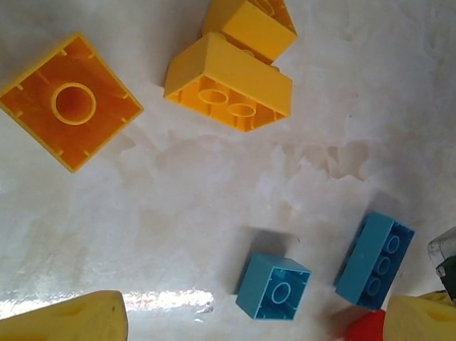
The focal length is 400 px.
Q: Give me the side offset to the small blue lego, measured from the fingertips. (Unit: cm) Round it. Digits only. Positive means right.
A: 1
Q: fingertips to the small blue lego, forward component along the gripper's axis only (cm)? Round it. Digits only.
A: 10
